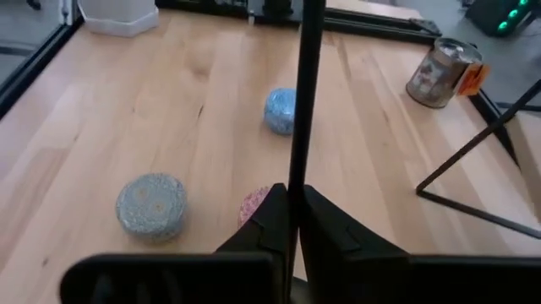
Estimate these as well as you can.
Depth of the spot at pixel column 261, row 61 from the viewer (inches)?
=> 19.1 inches.
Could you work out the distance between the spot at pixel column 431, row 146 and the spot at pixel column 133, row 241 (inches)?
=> 16.4 inches.
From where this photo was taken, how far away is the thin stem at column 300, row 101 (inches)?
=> 3.4 inches.
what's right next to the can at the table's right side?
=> A small orange item is right beside the can.
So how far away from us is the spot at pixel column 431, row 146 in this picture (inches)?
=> 16.3 inches.
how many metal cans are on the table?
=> One
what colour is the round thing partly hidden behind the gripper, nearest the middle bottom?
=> Pink
